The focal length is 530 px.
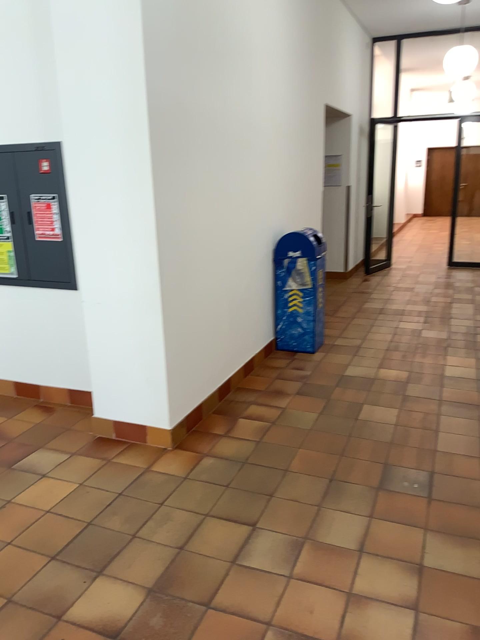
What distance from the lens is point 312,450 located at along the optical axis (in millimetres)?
3113

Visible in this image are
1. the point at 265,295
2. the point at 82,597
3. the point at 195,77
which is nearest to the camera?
the point at 82,597

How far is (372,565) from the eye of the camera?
2199mm

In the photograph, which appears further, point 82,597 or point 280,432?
point 280,432

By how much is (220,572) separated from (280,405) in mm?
1624

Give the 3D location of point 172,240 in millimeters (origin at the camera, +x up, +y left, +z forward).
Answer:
(414, 377, 3014)

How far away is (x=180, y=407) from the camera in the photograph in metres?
3.28

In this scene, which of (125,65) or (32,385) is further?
(32,385)

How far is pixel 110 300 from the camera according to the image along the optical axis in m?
3.14

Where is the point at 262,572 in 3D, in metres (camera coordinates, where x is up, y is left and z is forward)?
(-1.06, -0.10, 2.18)

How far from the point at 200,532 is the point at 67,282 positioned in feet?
6.62

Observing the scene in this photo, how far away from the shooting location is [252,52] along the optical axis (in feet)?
12.6

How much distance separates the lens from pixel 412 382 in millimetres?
4016

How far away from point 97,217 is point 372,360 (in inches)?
103

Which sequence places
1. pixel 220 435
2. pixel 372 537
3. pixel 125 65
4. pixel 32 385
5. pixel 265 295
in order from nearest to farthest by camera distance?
pixel 372 537 → pixel 125 65 → pixel 220 435 → pixel 32 385 → pixel 265 295

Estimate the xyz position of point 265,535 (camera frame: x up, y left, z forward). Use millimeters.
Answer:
(-1003, -118, 2402)

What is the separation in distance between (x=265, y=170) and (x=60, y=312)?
1.95 m

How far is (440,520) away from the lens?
247 cm

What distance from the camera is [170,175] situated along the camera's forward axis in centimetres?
294

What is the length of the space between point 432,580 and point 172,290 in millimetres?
1910

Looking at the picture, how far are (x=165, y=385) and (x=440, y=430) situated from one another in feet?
5.61

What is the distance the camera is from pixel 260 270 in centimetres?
435

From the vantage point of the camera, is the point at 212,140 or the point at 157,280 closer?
the point at 157,280
